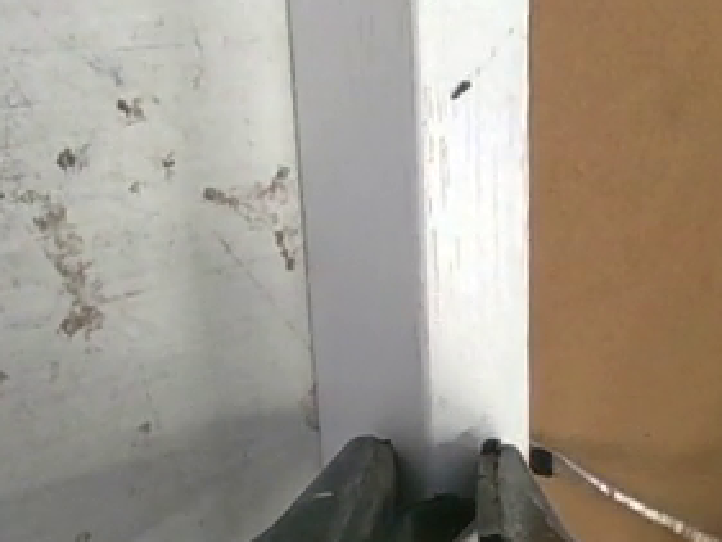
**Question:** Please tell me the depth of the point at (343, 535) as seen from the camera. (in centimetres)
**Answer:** 10.5 cm.

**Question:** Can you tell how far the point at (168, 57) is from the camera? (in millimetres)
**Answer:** 136 mm.

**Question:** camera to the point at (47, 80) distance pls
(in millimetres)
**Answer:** 128 mm.

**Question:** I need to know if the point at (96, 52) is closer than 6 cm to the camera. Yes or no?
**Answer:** No.

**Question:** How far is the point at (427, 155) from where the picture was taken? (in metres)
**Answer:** 0.133 m.

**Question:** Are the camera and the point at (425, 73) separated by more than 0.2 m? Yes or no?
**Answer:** No.

